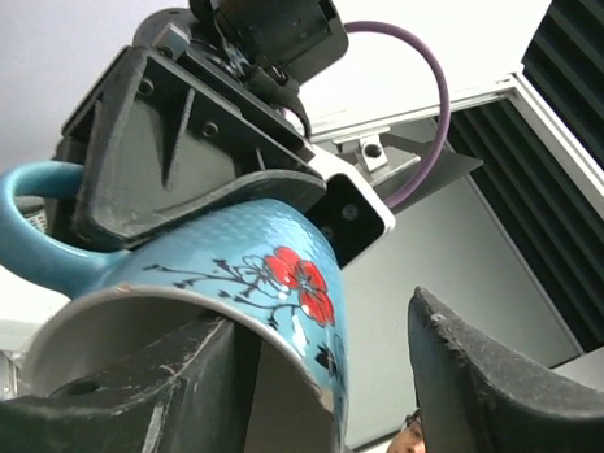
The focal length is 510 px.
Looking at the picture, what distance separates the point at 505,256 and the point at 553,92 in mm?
862

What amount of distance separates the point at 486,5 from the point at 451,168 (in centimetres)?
22.5

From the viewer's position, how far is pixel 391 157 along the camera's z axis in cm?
80.7

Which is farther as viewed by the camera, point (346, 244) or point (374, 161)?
point (374, 161)

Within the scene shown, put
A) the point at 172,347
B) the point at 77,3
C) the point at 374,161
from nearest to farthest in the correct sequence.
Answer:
the point at 172,347
the point at 77,3
the point at 374,161

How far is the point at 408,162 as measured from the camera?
0.775 meters

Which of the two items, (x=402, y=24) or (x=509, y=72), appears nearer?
(x=402, y=24)

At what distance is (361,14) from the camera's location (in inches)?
24.51

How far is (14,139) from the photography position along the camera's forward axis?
63.9 centimetres

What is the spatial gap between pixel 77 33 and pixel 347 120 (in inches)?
14.45

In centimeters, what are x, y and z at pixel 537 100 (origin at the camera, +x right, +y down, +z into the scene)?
(36.9, -19.8, 77.0)

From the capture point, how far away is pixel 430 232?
2.580m

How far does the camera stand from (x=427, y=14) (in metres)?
0.654

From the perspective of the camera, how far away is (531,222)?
8.498ft

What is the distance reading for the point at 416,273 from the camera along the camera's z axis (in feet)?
8.021

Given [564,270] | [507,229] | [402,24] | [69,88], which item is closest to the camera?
[69,88]

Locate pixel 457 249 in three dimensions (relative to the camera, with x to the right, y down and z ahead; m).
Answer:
(0.797, 0.120, 2.551)

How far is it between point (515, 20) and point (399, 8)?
0.661ft

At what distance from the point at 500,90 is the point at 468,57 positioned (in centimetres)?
9.4

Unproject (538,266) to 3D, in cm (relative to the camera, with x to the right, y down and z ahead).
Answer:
(122.0, 20.8, 254.2)

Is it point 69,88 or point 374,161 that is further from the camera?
point 374,161

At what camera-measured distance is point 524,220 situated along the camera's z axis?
259.5 cm

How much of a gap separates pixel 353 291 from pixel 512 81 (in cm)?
164.1
